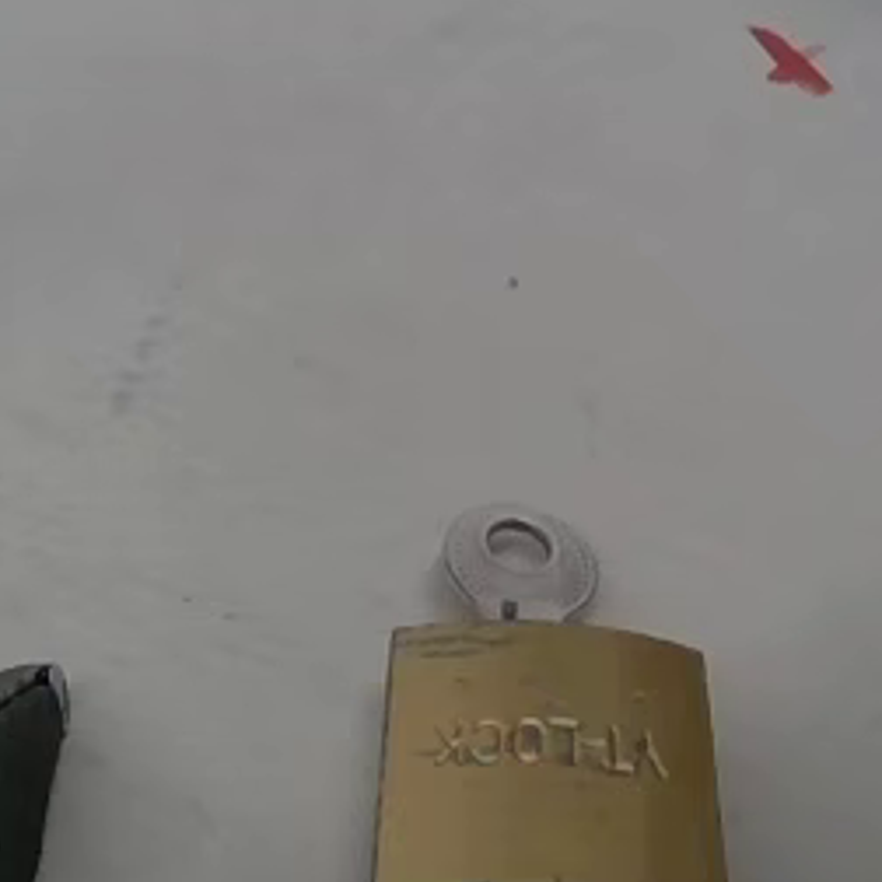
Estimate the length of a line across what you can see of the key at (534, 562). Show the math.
True span ≈ 1.3 cm
Edges: (442, 558), (596, 566)
Span in pixels = √((596 - 442)² + (566 - 558)²) = 154 px
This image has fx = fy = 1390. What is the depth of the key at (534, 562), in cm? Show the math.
Depth = focal length × true span / span in pixels = 1390 × 1.3 / 154 = 11.7 cm
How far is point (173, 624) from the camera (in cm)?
11.0
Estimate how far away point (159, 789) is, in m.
0.102
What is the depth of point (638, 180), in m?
0.149
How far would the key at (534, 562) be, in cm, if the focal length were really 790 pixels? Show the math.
Depth = focal length × true span / span in pixels = 790 × 1.3 / 154 = 6.7 cm
